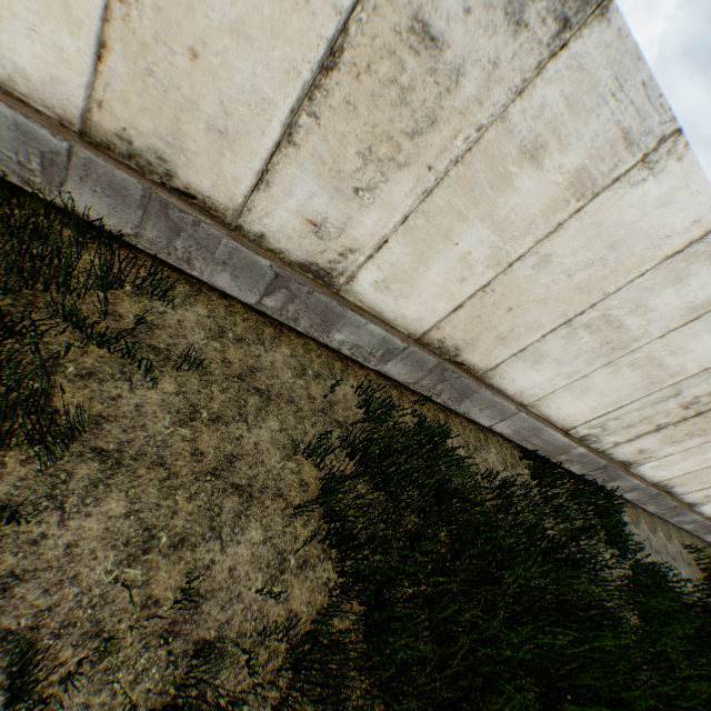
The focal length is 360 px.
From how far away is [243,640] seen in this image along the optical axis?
93.5 inches

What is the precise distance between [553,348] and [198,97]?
4603mm

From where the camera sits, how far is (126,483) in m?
2.45

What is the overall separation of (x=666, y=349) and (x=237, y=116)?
5.62m

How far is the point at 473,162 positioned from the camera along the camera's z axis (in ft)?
9.72

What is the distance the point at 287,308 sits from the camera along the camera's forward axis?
13.2 feet

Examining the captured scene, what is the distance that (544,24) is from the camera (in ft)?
7.72

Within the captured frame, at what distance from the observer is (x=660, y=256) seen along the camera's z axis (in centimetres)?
364

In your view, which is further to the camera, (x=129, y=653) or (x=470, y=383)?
(x=470, y=383)

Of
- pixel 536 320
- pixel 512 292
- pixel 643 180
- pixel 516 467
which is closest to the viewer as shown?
pixel 643 180

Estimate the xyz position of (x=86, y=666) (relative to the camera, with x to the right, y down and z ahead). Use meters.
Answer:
(-1.43, 1.65, 1.88)

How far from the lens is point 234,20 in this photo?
231cm

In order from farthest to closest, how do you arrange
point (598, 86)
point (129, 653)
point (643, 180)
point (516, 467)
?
point (516, 467) > point (643, 180) > point (598, 86) > point (129, 653)

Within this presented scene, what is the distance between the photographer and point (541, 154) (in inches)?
115

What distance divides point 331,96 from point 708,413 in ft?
24.0

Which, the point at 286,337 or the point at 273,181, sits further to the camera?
the point at 286,337

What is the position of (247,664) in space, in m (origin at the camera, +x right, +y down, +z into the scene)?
(-0.70, 1.99, 2.28)

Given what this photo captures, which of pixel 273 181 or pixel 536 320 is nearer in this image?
pixel 273 181

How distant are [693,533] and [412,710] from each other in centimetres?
1273

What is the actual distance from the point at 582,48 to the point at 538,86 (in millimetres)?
309

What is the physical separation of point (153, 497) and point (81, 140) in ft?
9.21

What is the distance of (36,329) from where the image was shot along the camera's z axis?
8.16ft

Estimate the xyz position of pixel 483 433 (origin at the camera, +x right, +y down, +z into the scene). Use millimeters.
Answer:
(2205, 1346, 6109)
